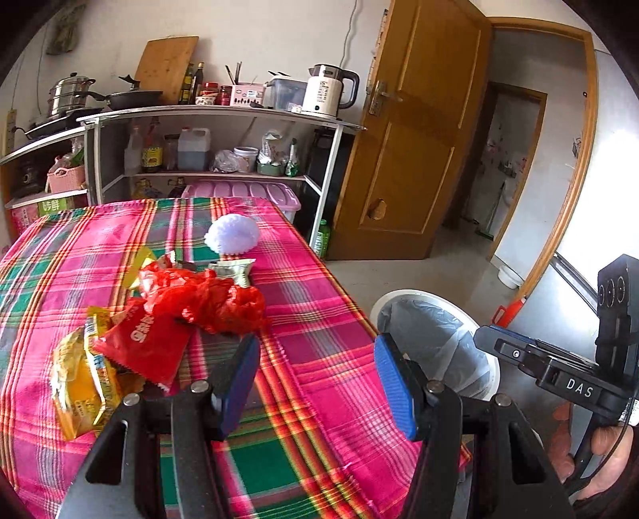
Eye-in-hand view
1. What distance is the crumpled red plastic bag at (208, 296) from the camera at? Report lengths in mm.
Roughly 185 mm from the viewpoint.
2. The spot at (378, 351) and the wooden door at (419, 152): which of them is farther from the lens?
My answer is the wooden door at (419, 152).
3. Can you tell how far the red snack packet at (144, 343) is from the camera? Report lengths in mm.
154 mm or so.
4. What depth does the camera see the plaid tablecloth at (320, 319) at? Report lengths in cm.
Estimated at 25.9 cm.
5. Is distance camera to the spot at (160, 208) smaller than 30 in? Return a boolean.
True
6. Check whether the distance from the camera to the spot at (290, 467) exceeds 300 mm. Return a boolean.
False
